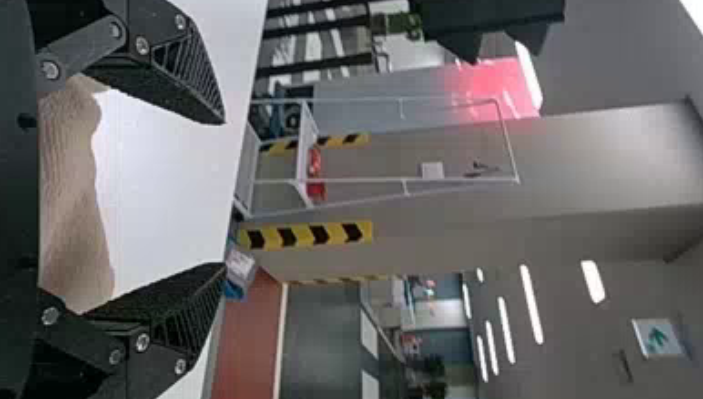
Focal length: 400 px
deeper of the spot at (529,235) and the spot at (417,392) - the spot at (417,392)
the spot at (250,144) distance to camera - 243 centimetres
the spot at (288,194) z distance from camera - 239 centimetres
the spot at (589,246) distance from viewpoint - 236 centimetres
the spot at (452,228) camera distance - 214 centimetres
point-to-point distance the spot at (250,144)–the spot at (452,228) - 130 centimetres
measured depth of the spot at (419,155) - 236 centimetres
